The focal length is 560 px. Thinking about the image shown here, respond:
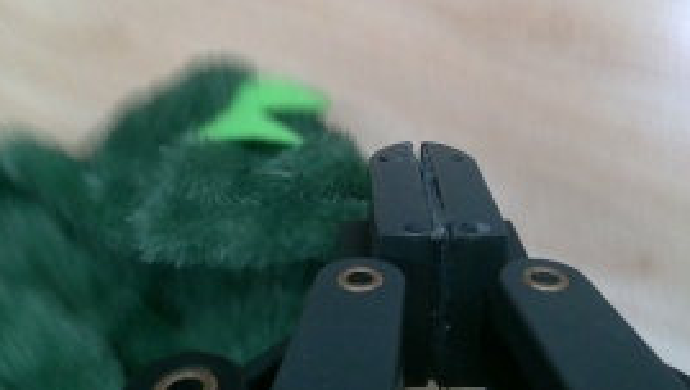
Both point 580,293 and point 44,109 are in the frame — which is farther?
point 44,109

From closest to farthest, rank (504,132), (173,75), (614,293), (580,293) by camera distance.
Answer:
1. (580,293)
2. (614,293)
3. (504,132)
4. (173,75)

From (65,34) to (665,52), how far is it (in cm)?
19.6

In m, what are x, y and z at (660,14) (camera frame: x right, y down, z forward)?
(0.093, -0.053, 0.157)

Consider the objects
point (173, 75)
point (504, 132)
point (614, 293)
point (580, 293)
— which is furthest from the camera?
point (173, 75)

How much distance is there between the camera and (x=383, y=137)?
15.3 cm

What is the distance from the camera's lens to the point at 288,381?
5.6cm

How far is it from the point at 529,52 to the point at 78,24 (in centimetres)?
15.6

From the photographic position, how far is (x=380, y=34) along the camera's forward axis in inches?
6.77

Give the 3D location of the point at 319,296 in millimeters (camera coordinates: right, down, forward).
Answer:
(-3, 12, 70)

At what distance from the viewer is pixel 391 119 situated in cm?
15.6

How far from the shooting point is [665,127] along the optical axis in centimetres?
13.9

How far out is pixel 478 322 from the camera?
3.17 inches

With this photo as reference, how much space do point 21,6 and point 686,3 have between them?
22.9cm

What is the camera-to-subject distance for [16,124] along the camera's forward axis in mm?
180

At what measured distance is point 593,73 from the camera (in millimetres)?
151

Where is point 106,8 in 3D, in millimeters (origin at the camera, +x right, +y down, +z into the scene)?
(-86, -67, 201)

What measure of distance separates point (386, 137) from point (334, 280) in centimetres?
8.6

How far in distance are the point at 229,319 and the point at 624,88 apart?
118mm

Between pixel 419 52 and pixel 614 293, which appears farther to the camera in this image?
pixel 419 52

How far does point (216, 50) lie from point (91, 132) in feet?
0.151

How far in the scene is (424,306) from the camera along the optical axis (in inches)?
3.21

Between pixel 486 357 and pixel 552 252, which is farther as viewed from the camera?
pixel 552 252
